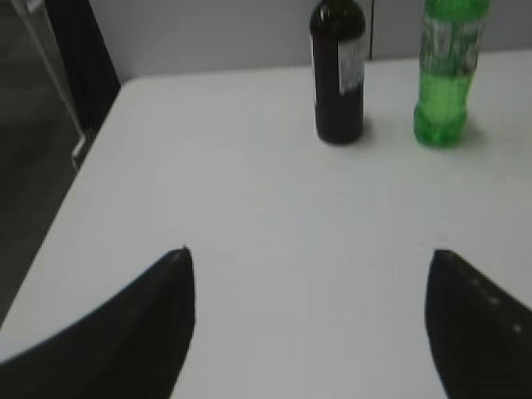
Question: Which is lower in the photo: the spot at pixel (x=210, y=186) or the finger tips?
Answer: the finger tips

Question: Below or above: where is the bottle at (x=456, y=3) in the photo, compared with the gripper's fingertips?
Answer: above

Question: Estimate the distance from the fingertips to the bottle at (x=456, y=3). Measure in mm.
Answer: 413

